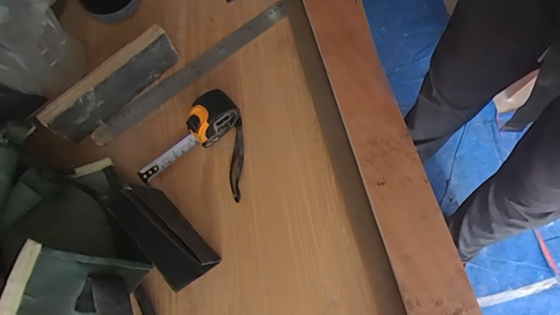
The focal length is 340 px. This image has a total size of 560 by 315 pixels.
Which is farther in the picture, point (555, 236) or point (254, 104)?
point (555, 236)

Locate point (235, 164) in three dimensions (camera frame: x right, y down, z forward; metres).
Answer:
(-0.054, 0.009, 0.415)

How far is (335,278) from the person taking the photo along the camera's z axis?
37.5 cm

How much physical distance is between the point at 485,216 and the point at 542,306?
0.435 m

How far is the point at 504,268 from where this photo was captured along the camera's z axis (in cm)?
95.9

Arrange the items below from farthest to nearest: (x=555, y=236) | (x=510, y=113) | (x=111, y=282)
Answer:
(x=510, y=113) > (x=555, y=236) > (x=111, y=282)

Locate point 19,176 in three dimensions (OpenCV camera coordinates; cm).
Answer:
(-26.1, 1.9, 34.0)

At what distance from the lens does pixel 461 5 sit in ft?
1.810

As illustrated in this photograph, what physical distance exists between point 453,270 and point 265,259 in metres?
0.200

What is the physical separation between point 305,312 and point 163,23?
0.426 metres

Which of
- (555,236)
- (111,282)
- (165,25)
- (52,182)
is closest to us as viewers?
(111,282)

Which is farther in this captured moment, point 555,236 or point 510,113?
point 510,113

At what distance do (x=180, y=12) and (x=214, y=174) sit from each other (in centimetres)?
25.5

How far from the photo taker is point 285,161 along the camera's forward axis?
1.379 feet

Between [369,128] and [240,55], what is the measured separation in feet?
0.663

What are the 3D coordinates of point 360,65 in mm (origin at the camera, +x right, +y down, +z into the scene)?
(104, -119, 438)

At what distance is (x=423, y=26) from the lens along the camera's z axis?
1235 mm

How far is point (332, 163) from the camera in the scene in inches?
16.39

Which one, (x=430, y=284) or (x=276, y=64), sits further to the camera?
(x=276, y=64)

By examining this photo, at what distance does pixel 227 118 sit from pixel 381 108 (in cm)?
18.9

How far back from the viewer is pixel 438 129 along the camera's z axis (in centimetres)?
80.0

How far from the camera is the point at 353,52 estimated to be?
0.445 meters

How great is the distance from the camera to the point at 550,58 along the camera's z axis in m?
0.411
